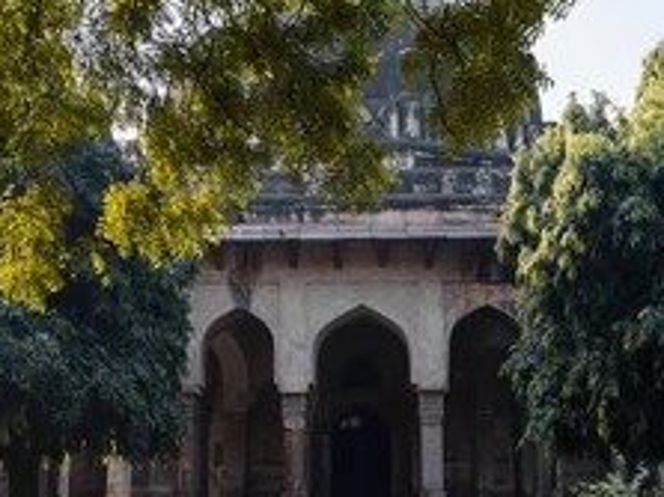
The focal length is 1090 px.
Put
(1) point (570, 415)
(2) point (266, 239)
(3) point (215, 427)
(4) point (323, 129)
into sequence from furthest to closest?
(3) point (215, 427)
(2) point (266, 239)
(1) point (570, 415)
(4) point (323, 129)

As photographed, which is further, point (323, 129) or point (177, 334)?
point (177, 334)

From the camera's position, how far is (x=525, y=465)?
76.7 ft

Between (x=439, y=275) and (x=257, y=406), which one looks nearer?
(x=439, y=275)

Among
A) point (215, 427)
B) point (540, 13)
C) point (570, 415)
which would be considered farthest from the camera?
point (215, 427)

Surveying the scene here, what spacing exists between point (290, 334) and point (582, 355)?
767 cm

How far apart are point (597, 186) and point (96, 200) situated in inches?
263

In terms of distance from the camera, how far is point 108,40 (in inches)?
217

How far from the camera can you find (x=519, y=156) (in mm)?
16324

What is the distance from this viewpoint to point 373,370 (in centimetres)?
2625

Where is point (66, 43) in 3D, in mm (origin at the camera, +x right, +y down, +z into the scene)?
(-1340, -1042, 5560)

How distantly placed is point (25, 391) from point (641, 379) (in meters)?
8.00

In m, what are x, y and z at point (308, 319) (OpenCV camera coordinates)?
(-0.45, 1.39, 21.26)

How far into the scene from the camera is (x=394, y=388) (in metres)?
26.0

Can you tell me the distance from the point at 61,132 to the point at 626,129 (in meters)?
11.4

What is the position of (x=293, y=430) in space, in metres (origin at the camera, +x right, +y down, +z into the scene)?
(-0.71, 3.38, 20.40)

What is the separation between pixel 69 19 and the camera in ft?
17.8

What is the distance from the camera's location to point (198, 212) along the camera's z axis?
6103 mm

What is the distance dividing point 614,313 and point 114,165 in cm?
718

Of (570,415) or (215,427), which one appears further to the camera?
(215,427)

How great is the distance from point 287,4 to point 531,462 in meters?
18.8

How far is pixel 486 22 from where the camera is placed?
15.3 feet

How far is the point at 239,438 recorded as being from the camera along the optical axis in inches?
996
